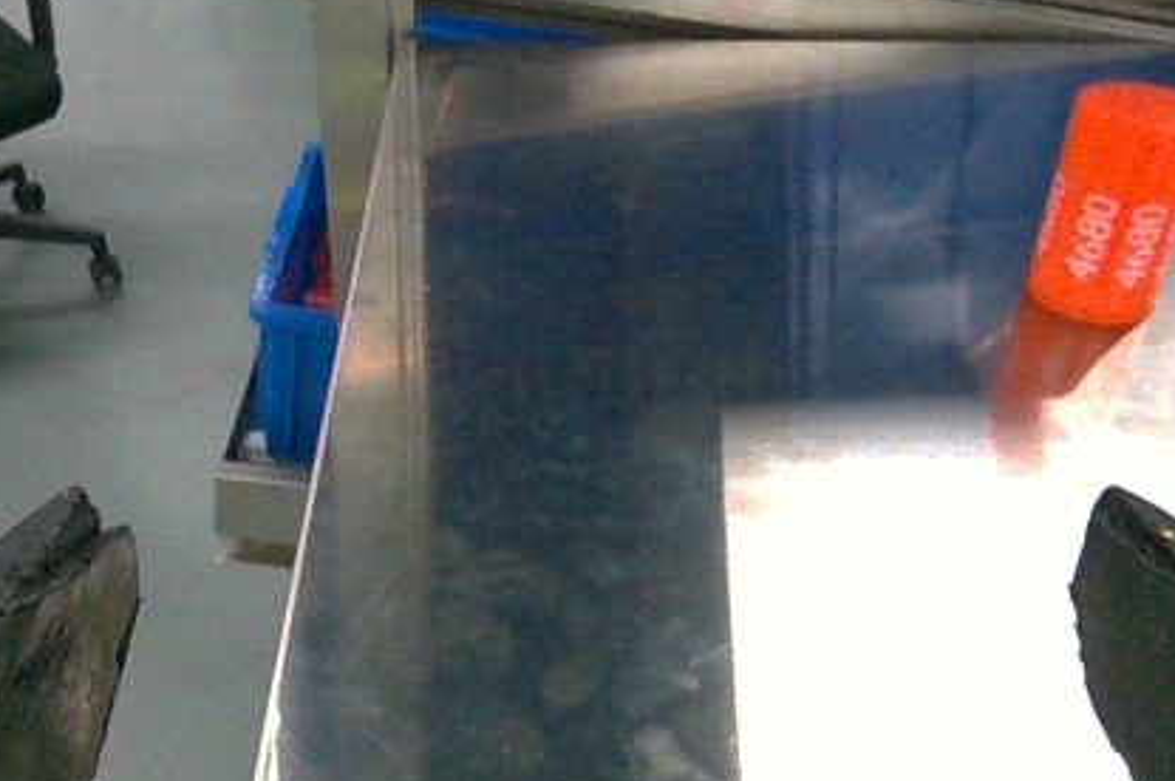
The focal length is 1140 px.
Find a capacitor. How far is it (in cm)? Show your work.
Pixel: (1119, 202)
Edge pixels: (1076, 320), (1155, 84)
Apparent size = √((1155 - 1076)² + (320 - 84)²) = 249 px
Physical size ≈ 9.4 cm
Distance from the camera = focal length · physical size / apparent size = 1140 · 9.4 / 249 = 43.0 cm
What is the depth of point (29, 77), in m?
1.687
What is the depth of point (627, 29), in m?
0.770
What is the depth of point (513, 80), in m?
0.675
